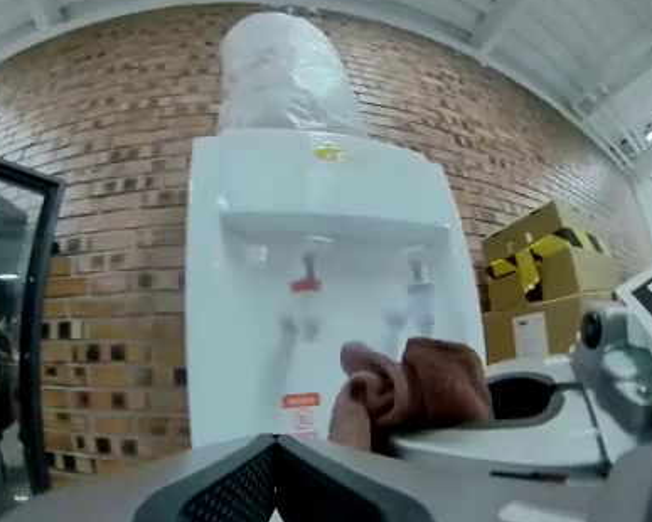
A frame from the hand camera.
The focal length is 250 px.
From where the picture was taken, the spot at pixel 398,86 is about 109.0 cm away.
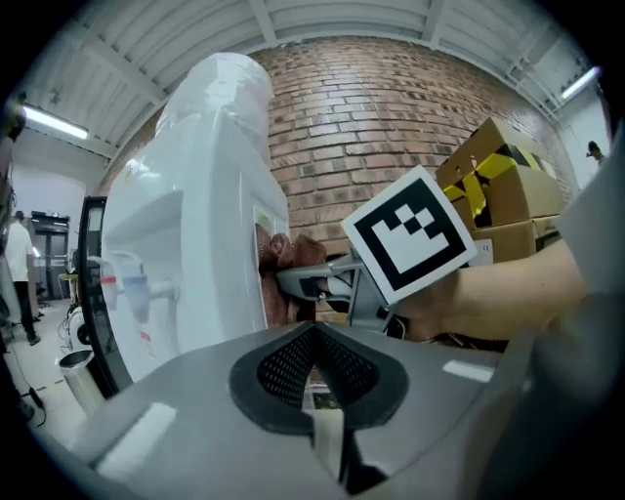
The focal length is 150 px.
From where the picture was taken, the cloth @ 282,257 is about 18.2 cm away.
